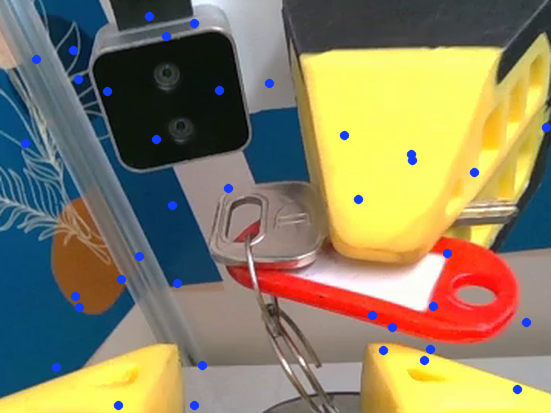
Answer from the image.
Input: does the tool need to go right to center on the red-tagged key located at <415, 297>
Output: yep
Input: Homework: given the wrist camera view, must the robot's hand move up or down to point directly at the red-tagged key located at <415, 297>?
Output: up
